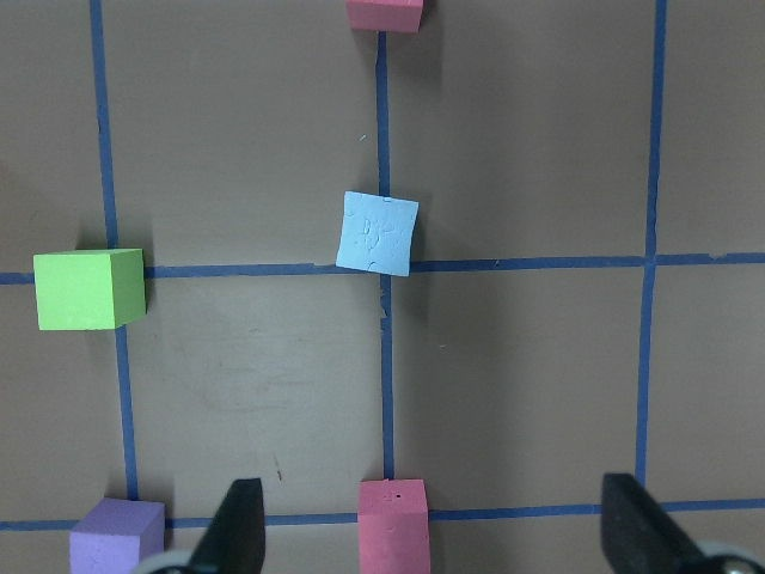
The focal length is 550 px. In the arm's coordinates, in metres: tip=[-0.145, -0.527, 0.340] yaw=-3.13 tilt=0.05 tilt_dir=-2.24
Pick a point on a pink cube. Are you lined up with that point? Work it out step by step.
Pink cube: pixel (373, 20)
Going straight down, the gripper lands at: (391, 322)
Gap right in the image ≈ -0.011 m
Gap up in the image ≈ 0.253 m
Image right, in the arm's axes = (cos(yaw), sin(yaw)) = (cos(-3.13), sin(-3.13)) = (-1.000, -0.012)
Image up, in the arm's axes = (-sin(yaw), cos(yaw)) = (0.012, -1.000)
Move = gap right * image right + gap up * image up = -0.011 * (-1.000, -0.012) + 0.253 * (0.012, -1.000) = (0.014, -0.253) m
Goal = tip + move = (-0.145, -0.527) + (0.014, -0.253) = (-0.131, -0.780) m
Distance to move = sqrt(0.014^2 + (-0.253)^2) = 0.253 m
Lined up (within 0.02 m)? 0.253 >= 0.02, so no
